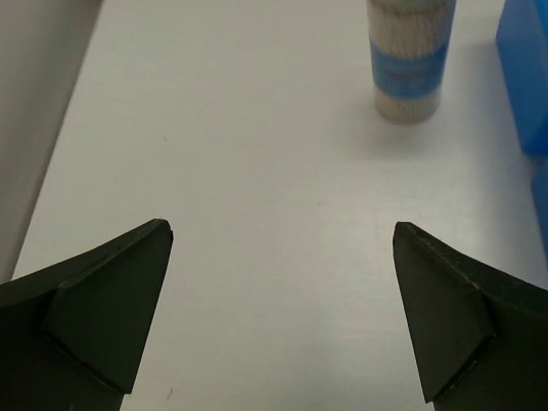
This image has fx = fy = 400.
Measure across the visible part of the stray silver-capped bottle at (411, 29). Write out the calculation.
Actual span ≈ 5.5 cm
Endpoints: (369, 29), (450, 29)
Span in the image = 450 - 369 = 81 px
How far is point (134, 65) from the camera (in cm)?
47.4
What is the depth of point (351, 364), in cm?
29.6
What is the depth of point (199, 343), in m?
0.33
